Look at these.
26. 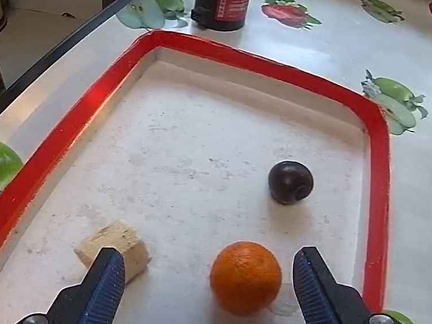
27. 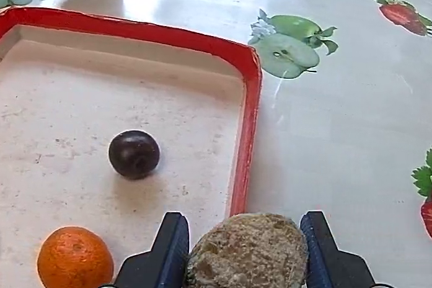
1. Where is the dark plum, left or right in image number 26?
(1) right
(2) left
1
